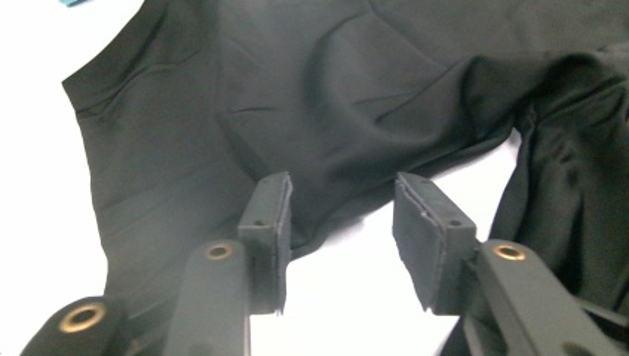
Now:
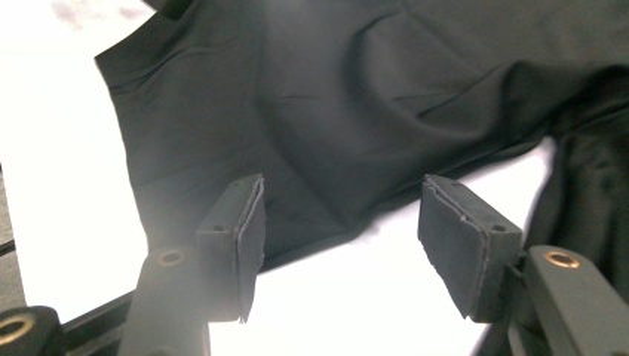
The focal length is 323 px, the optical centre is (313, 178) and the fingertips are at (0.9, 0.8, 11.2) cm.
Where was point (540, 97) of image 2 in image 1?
[501, 91]
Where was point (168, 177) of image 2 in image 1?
[131, 198]
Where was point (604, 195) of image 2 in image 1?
[569, 189]
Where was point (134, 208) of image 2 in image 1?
[96, 232]
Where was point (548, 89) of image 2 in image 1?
[508, 83]
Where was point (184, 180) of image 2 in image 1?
[147, 200]
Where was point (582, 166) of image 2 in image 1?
[546, 160]
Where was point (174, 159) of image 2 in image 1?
[137, 180]
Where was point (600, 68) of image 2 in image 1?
[557, 59]
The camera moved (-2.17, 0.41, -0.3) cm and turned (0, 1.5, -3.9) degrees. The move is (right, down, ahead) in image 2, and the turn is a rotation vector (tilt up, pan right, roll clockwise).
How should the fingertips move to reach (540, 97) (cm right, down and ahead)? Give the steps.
Match in image 1: (501, 91)
Lens distortion: small
Without the rotation = (501, 91) rotated by (0, -1.5, 3.9) degrees = (495, 105)
Parallax in x = 495 − 540 = -45 px
Pixels from centre = 495 − 313 = 182 px
Depth = (focal length × move right − pixels from centre × move ahead) / parallax = (323 × (-2.17) − 182 × (-0.3)) / (-45) = (-700.91 − (-54.6)) / (-45) = -646.31 / (-45) = 14.4 cm
Right of the camera ≈ 10.3 cm
Down from the camera ≈ -3.7 cm
From the fingertips = (right, down, depth) − fingertips = (10.3, -3.7, 14.4) − (0.9, 0.8, 11.2) = (9.4, -4.5, 3.2) cm
Between the fingers? no
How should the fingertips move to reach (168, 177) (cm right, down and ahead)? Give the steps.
Match in image 1: (131, 198)
Lens distortion: small
Without the rotation = (131, 198) rotated by (0, -1.5, 3.9) degrees = (119, 185)
Parallax in x = 119 − 168 = -49 px
Pixels from centre = 119 − 313 = -194 px
Depth = (focal length × move right − pixels from centre × move ahead) / parallax = (323 × (-2.17) − (-194) × (-0.3)) / (-49) = (-700.91 − 58.2) / (-49) = -759.11 / (-49) = 15.5 cm
Right of the camera = (x − centre x) × depth / focal length = (168 − 313) × 15.5 / 323 = -7.0 cm
Down from the camera = (y − centre y) × depth / focal length = (177 − 178) × 15.5 / 323 = 0.0 cm
From the fingertips = (right, down, depth) − fingertips = (-7.0, 0.0, 15.5) − (0.9, 0.8, 11.2) = (-7.9, -0.8, 4.3) cm
Between the fingers? no
